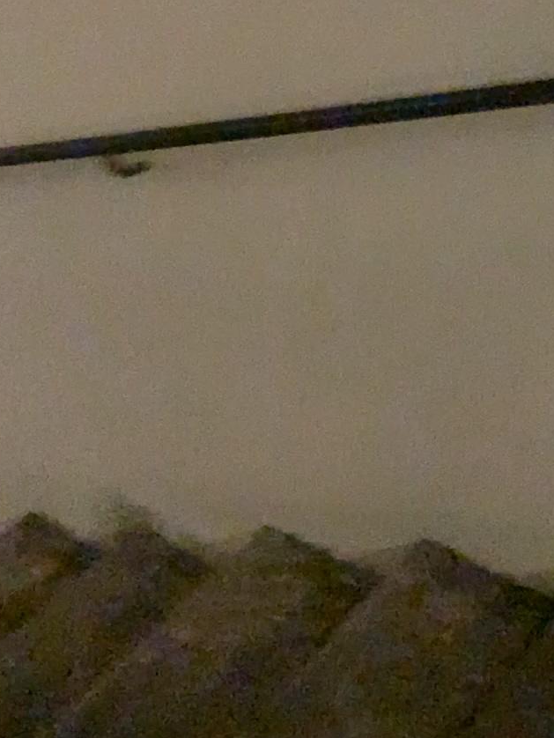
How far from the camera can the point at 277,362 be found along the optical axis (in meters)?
2.52

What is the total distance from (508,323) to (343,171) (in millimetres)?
358

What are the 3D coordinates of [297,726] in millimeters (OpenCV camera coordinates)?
(33, 527, 2174)

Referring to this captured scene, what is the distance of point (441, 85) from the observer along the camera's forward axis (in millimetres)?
2012

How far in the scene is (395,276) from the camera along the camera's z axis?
2.26 meters

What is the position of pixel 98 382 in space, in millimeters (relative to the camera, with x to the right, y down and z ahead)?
(-354, 24, 2860)

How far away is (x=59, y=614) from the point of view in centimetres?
278

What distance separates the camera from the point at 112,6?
2.32m

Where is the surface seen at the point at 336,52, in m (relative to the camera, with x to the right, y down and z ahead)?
(0.09, -0.48, 2.10)

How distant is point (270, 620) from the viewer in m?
2.54

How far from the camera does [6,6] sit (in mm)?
2471

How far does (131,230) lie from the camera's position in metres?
2.59

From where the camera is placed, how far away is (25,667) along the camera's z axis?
2649 millimetres
